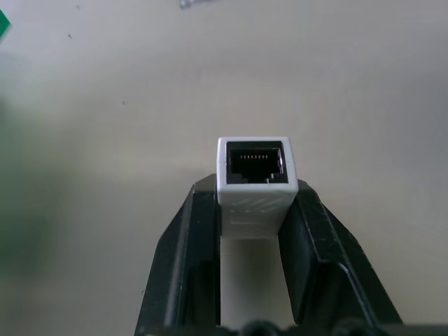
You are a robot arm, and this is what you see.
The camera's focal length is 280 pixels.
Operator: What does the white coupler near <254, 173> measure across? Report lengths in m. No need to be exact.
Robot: About 0.02 meters.
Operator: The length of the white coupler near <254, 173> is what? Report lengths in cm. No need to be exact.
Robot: About 3 centimeters.
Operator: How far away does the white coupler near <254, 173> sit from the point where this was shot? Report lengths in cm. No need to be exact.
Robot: About 8 centimeters.
